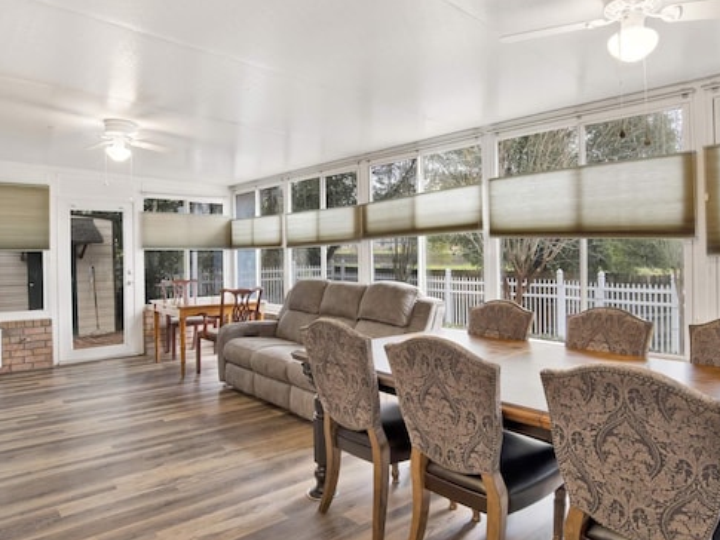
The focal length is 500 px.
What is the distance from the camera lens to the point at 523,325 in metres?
3.05

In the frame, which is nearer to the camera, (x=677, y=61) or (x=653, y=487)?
(x=653, y=487)

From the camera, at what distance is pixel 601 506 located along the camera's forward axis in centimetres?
146

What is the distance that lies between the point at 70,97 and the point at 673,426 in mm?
3949

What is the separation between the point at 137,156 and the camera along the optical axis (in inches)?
224

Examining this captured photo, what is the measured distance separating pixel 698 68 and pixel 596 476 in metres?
2.71

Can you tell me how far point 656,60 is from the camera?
9.05 ft

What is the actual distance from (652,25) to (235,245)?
6.55 meters

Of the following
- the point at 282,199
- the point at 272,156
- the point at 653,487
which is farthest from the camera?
the point at 282,199

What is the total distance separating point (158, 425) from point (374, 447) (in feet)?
8.10

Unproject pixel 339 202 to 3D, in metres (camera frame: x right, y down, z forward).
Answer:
(-0.25, -0.85, 6.21)

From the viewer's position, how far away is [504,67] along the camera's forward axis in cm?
292

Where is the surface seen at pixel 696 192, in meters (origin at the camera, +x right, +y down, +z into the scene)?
(2.15, -0.50, 3.01)

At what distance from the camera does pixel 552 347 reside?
2755 mm

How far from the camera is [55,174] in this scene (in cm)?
640

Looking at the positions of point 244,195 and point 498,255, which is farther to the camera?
point 244,195

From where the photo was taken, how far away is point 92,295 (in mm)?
6847

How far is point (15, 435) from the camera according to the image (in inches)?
156

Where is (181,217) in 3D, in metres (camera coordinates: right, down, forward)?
(-2.60, -0.78, 7.45)

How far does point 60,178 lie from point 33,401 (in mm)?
2928

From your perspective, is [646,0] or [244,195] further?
[244,195]

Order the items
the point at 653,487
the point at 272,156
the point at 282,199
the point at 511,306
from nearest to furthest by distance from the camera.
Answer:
the point at 653,487 < the point at 511,306 < the point at 272,156 < the point at 282,199

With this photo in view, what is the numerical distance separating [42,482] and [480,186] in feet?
12.4
